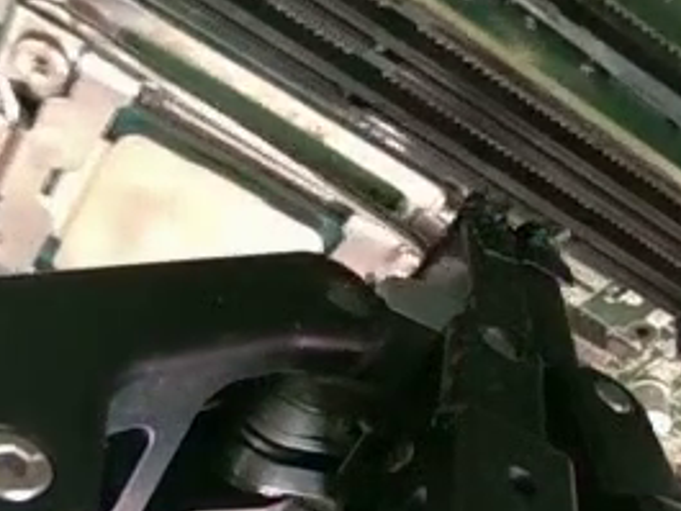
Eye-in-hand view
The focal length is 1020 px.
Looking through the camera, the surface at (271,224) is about 17.5 cm away.
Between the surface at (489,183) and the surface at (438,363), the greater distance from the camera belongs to the surface at (489,183).
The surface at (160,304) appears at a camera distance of 9.6 cm.
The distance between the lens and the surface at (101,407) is 8.2 cm.
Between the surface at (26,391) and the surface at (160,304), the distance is 1.9 cm.
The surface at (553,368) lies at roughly 12.4 cm from the camera.
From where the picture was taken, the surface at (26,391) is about 8.0 cm away.
